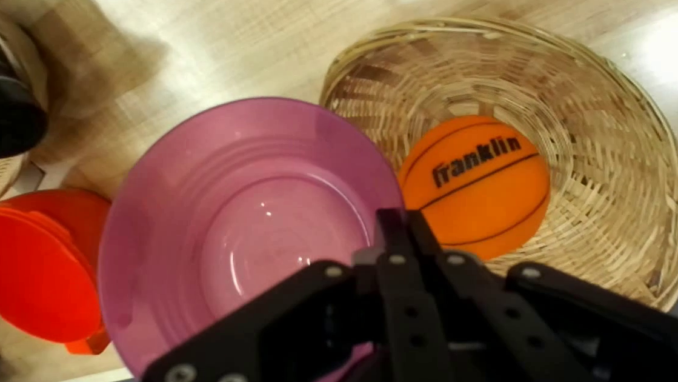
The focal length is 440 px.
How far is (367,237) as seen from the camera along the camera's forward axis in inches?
7.80

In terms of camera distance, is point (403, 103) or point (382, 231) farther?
point (403, 103)

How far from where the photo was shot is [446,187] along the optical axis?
281mm

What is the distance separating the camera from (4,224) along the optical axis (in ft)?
1.185

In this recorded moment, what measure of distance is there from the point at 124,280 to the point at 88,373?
1.646 ft

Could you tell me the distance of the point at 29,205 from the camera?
339mm

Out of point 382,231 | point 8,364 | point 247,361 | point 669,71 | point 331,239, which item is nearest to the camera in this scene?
point 247,361

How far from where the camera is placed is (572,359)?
3.22 inches

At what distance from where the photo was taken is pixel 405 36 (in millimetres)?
226

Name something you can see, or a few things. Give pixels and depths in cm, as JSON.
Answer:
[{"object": "tan woven basket", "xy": [618, 126], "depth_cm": 26.2}, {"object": "pink bowl", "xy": [273, 228], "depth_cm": 20.6}, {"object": "orange plush basketball", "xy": [480, 185], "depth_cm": 27.5}]

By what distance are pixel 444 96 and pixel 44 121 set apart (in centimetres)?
26.9

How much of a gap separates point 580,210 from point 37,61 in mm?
409

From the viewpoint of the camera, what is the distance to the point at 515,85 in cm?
28.1

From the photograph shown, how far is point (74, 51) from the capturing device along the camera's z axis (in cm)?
35.0

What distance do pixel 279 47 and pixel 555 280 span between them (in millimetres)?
253

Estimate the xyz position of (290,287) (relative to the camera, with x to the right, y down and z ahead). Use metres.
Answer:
(-0.012, 0.024, 0.110)

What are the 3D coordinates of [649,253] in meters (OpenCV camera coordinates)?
(0.185, 0.037, 0.272)
